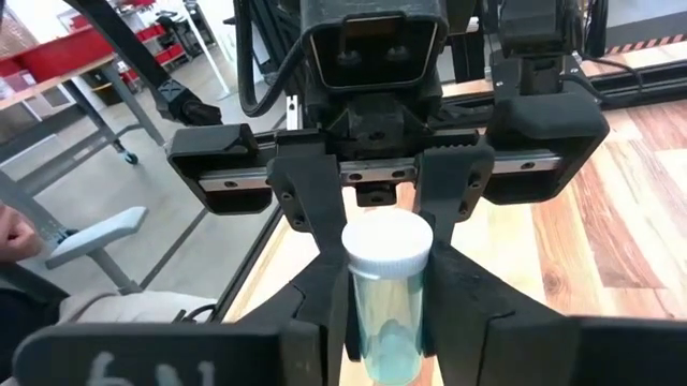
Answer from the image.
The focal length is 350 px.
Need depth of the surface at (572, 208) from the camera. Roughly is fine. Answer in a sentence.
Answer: Judging by eye, the surface at (572, 208) is 0.36 m from the camera.
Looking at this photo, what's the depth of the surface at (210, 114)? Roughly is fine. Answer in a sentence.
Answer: Looking through the camera, the surface at (210, 114) is about 0.67 m away.
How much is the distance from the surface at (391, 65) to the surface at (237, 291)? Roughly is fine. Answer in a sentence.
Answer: The surface at (237, 291) lies at a distance from the surface at (391, 65) of about 0.36 m.
